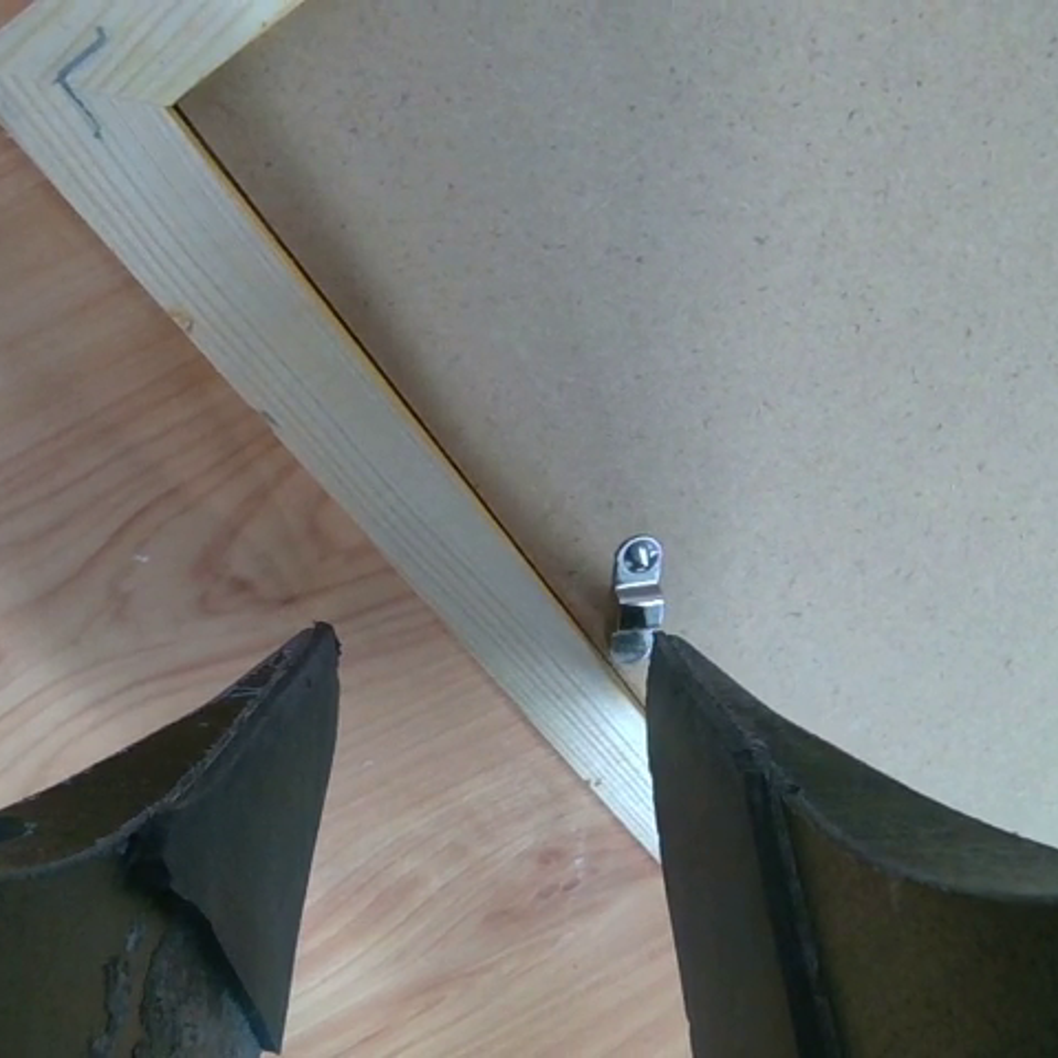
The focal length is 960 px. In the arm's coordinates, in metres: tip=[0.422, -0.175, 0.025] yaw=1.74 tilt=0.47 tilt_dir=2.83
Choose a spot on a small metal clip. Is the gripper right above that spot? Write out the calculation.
Small metal clip: at (640, 552)
Spot straight below the gripper: (477, 620)
Offset right in the image ≈ 0.027 m
Offset up in the image ≈ 0.011 m
Image right, in the arm's axes = (cos(yaw), sin(yaw)) = (cos(1.74), sin(1.74)) = (-0.168, 0.986)
Image up, in the arm's axes = (-sin(yaw), cos(yaw)) = (-0.986, -0.168)
Move = offset right * image right + offset up * image up = 0.027 * (-0.168, 0.986) + 0.011 * (-0.986, -0.168) = (-0.015, 0.025) m
Target = tip + move = (0.422, -0.175) + (-0.015, 0.025) = (0.407, -0.150) m
Distance to move = sqrt((-0.015)^2 + 0.025^2) = 0.029 m
Lined up (within 0.02 m)? 0.029 >= 0.02, so no
